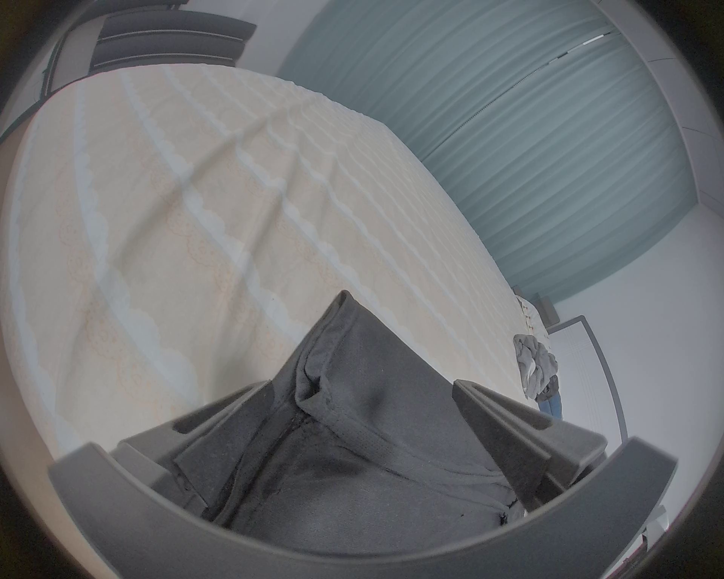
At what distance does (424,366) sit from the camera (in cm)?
18.4

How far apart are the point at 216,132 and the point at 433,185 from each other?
85.8cm

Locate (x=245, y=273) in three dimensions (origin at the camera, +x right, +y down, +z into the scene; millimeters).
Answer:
(-78, -11, 119)

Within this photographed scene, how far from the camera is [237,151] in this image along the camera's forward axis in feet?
0.50

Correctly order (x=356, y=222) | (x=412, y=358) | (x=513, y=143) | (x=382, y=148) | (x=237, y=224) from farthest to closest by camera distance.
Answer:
(x=513, y=143), (x=382, y=148), (x=356, y=222), (x=412, y=358), (x=237, y=224)

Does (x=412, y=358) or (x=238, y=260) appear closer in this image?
(x=238, y=260)

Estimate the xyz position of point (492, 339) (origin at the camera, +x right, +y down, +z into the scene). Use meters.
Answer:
(0.303, 0.114, 0.395)

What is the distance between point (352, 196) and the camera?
0.841 feet

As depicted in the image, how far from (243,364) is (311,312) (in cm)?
6.0

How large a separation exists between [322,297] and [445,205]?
2.539 feet

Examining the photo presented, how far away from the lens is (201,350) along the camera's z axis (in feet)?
0.28

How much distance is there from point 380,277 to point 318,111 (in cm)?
46.6

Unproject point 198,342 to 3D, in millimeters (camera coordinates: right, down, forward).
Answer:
(-88, 28, 85)

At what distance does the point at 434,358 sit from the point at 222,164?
11.77 inches

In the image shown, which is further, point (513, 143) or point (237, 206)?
point (513, 143)

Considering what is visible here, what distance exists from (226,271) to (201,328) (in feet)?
0.13

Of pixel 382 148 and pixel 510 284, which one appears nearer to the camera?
pixel 382 148

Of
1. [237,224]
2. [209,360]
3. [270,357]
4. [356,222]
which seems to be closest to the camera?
[209,360]

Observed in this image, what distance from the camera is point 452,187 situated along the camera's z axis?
128.7cm

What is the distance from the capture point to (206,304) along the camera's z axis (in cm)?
9.5

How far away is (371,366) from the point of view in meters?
0.15

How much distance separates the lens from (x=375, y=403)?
0.13 metres

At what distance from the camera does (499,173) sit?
1104 millimetres
